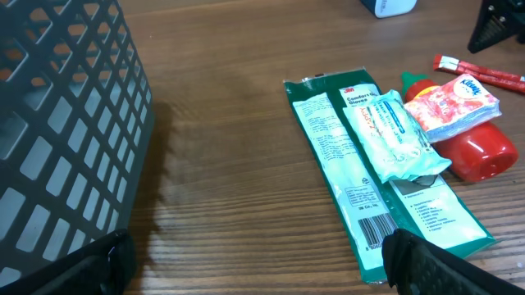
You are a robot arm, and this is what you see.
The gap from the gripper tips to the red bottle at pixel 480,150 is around 29 cm.
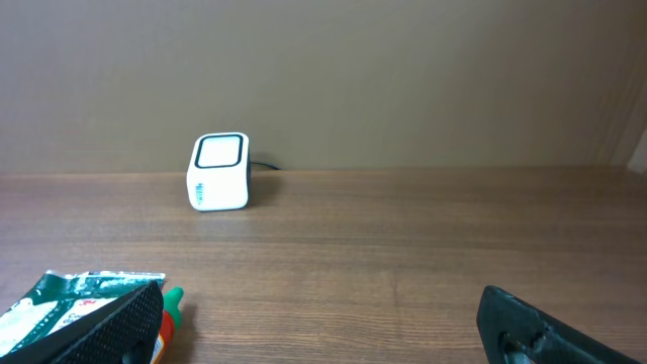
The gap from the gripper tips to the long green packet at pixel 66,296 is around 38 cm.
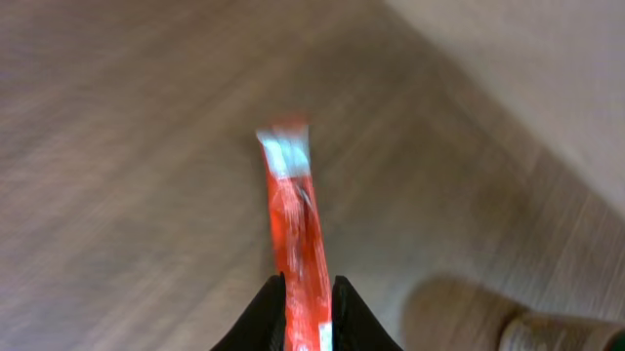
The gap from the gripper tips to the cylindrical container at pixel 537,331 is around 18 cm.
